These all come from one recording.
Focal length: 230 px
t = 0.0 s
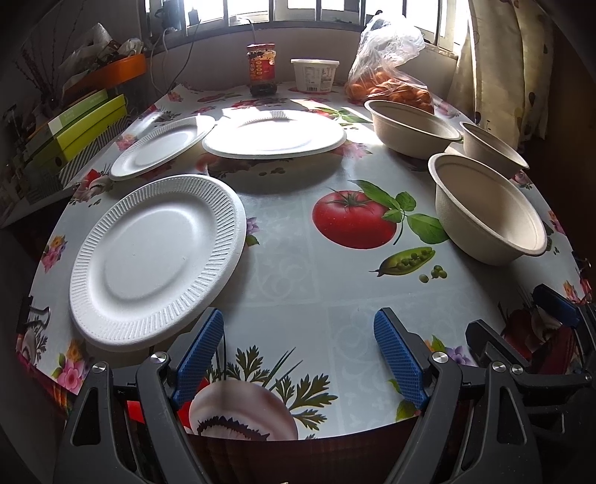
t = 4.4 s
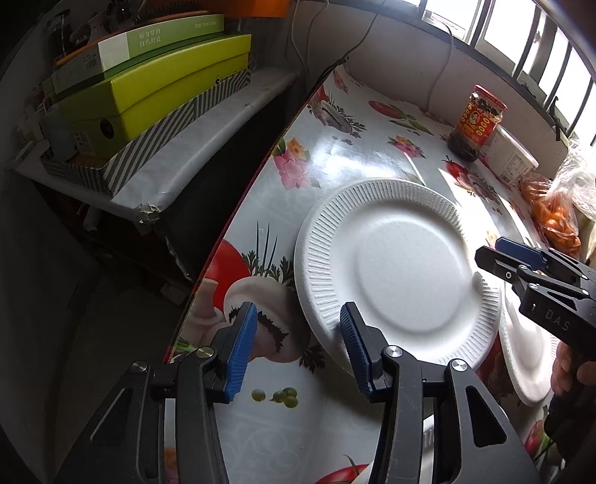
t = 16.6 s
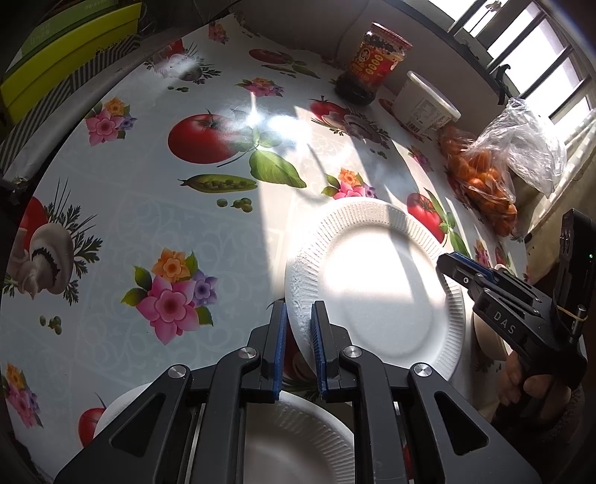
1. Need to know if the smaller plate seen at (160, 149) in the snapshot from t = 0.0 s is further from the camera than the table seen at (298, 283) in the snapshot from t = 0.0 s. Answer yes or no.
yes
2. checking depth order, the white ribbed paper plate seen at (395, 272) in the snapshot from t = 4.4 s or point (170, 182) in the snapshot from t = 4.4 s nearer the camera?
Going with the white ribbed paper plate seen at (395, 272) in the snapshot from t = 4.4 s.
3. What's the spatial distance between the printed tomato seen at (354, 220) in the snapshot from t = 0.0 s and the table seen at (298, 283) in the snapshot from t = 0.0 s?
72 mm
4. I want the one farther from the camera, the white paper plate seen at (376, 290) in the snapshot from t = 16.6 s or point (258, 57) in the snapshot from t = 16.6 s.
Point (258, 57) in the snapshot from t = 16.6 s lies farther out.
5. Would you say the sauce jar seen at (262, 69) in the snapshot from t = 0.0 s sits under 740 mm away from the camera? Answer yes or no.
yes
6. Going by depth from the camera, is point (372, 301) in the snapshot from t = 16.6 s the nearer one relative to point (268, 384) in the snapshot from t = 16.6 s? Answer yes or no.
no
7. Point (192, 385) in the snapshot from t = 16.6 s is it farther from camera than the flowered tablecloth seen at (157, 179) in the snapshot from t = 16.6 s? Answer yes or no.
no
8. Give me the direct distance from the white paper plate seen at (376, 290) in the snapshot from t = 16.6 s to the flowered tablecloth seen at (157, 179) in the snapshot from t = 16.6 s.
Roughly 185 mm.
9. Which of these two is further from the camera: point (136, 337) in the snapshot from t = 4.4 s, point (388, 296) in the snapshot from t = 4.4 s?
Point (136, 337) in the snapshot from t = 4.4 s lies farther out.
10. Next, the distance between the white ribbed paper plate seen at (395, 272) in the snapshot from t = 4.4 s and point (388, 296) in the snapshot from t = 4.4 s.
They're about 21 mm apart.
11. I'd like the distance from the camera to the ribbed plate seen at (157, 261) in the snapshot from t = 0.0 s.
Approximately 152 mm.
